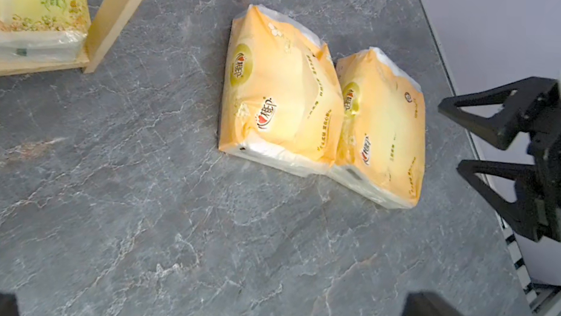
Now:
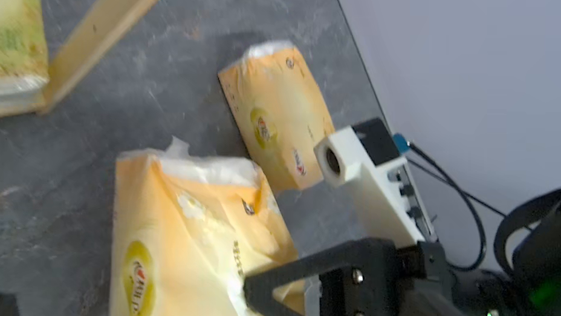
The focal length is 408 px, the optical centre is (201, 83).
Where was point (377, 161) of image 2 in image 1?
moved
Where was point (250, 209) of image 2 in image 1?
moved
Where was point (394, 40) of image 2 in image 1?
[473, 14]
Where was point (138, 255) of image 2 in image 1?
moved
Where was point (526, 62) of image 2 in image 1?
out of view
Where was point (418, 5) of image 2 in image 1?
out of view
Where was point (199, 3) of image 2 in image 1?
out of view
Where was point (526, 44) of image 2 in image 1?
out of view
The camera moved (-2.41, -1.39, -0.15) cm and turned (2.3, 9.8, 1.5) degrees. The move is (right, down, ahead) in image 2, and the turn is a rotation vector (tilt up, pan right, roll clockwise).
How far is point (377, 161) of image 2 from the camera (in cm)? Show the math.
Same point in image 1: it moved, so can't triangulate
Depth ≈ 25.8 cm
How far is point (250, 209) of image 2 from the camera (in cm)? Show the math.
Same point in image 1: it moved, so can't triangulate
Depth ≈ 24.2 cm
